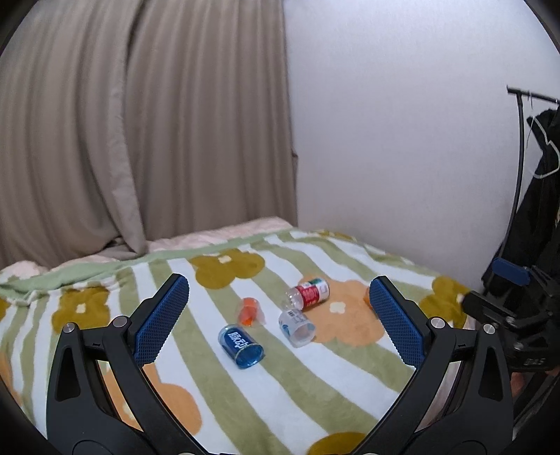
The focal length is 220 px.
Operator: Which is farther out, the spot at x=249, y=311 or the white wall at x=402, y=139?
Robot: white wall
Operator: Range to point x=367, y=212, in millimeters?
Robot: 938
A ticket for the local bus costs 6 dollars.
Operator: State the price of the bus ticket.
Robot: 6 dollars
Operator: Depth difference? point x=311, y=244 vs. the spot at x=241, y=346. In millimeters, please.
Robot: 462
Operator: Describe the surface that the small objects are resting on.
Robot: They are resting on a bed-like surface covered with a patterned fabric.
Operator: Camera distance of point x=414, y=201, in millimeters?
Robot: 733
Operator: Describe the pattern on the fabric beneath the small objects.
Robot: It has green and white stripes with yellow and orange flower-like shapes.
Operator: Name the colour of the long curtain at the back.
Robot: The curtain is a greyish beige.
